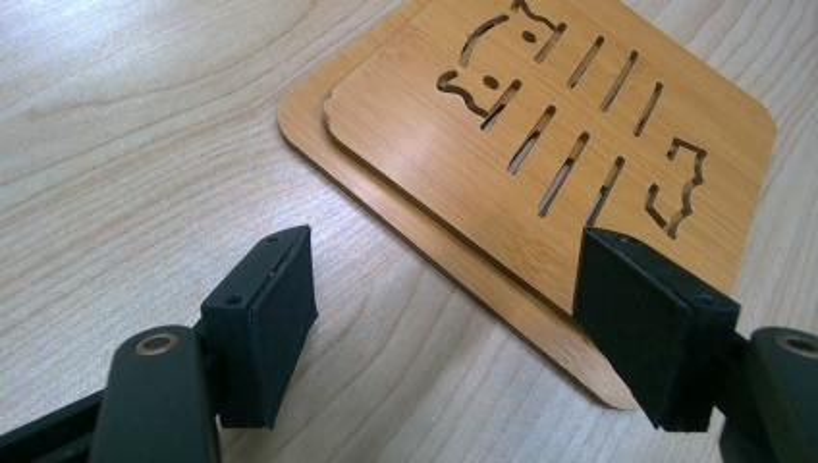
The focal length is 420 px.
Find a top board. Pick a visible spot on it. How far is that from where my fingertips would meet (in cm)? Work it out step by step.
Where the fingertips would meet: at (444, 259), depth ≈ 11.4 cm
Top board: at (529, 110), depth ≈ 14.3 cm
Ahead = object depth - fingertip depth = 14.3 - 11.4 = 2.9 cm
Right of the fingertips ≈ 3.2 cm
Down from the fingertips ≈ -4.9 cm
Distance = √(ahead² + right² + down²) = √(2.9² + 3.2² + (-4.9)²) = 6.5 cm
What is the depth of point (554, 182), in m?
0.138
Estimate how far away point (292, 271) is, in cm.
8.0
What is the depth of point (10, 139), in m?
0.106
